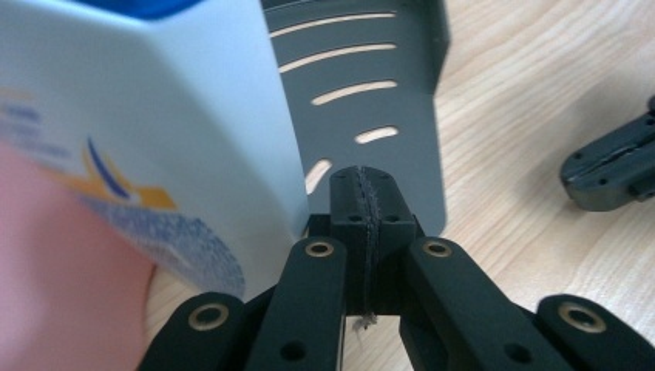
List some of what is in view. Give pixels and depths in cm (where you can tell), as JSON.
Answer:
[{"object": "dark grey slotted rack", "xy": [371, 93], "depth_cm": 21.2}, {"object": "pink bottle", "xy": [62, 279]}, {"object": "white bottle", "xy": [156, 116]}]

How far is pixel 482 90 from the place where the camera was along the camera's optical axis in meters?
0.214

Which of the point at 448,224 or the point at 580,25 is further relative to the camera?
the point at 580,25

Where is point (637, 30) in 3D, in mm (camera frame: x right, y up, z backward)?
(228, 115, -246)

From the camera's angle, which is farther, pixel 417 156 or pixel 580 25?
pixel 580 25

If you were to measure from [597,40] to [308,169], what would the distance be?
0.766 feet

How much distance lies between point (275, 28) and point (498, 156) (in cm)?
18.1

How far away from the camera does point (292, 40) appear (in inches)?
9.55

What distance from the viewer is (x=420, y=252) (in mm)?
72

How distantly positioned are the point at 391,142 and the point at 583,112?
122 mm

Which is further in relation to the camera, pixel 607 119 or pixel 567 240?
pixel 607 119

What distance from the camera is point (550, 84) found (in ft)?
0.710

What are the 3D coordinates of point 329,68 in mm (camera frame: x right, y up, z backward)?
(1, 79, -225)

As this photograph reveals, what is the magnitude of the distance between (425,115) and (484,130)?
0.115ft

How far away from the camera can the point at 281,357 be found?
4.8 cm

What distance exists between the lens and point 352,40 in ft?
0.790

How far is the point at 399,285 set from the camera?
81mm

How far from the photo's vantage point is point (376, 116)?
0.201m
